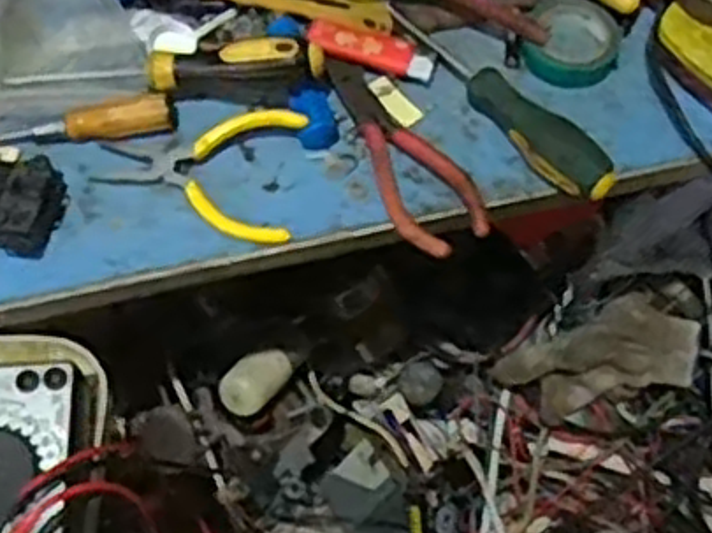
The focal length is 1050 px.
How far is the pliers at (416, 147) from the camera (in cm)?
62.3
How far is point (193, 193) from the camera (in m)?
0.591
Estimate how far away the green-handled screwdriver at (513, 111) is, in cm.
63.7
